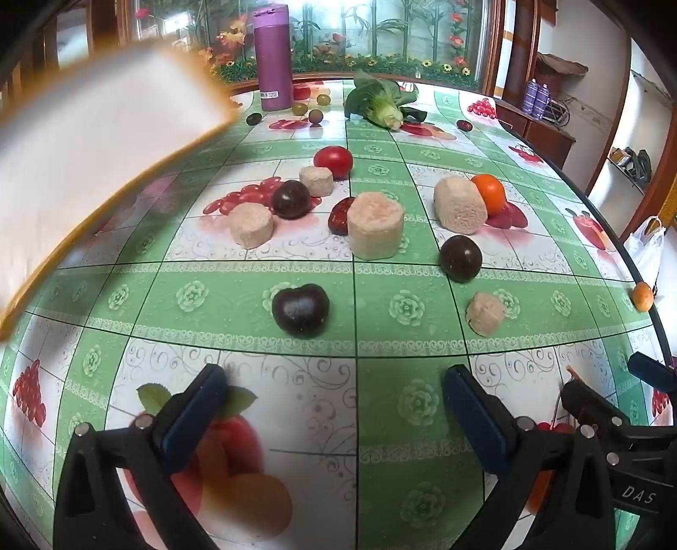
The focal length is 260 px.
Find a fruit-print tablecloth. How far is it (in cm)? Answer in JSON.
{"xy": [381, 466], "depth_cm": 8.8}
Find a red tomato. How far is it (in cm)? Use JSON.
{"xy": [333, 162], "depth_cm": 19.2}
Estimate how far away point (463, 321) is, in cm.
12.9
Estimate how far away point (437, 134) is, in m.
0.310
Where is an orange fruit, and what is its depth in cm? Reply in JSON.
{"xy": [490, 193], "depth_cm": 16.6}
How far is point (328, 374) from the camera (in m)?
0.113
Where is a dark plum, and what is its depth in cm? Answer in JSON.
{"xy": [301, 311], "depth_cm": 11.4}
